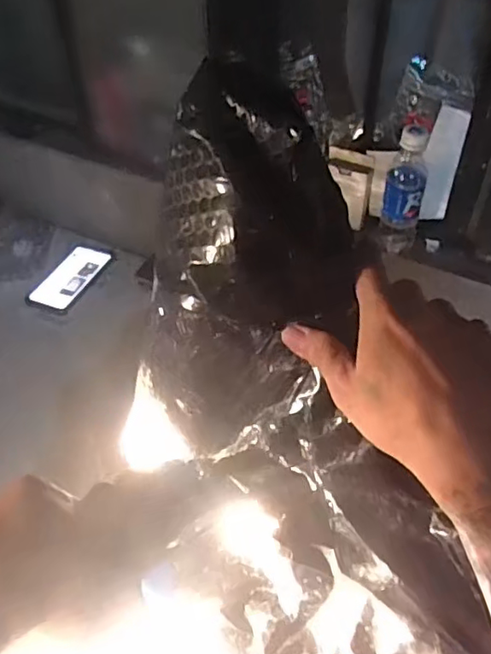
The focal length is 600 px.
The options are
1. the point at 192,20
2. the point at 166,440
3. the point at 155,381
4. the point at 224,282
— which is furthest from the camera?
the point at 192,20

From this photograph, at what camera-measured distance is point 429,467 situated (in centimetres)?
27.4

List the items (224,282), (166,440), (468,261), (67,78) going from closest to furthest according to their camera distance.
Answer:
(224,282), (166,440), (468,261), (67,78)

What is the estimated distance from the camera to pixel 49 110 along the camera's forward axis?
105.8 cm

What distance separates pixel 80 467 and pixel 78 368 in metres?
0.165

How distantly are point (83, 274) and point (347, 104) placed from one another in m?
0.522

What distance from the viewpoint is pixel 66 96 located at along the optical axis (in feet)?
3.299

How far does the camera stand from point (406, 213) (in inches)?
30.14

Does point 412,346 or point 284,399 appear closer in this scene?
point 412,346

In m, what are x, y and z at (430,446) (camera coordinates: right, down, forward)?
(0.088, 0.056, 0.274)

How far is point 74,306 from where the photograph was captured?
1.016 metres

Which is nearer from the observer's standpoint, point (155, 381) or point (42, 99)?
point (155, 381)

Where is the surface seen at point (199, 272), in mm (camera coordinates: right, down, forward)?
(-27, -32, 366)

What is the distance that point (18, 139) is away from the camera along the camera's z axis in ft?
3.644

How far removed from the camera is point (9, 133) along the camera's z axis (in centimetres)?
111.7

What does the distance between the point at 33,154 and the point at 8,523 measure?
35.99 inches

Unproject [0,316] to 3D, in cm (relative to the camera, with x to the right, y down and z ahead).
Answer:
(-38.6, -1.5, 97.4)

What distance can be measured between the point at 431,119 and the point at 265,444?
55.1 cm

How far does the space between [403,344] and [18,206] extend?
1037mm

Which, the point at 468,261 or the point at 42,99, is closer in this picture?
the point at 468,261

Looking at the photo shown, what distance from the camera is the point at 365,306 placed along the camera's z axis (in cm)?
33.3

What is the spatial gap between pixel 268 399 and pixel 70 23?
0.735 metres

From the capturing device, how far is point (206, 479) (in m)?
0.441
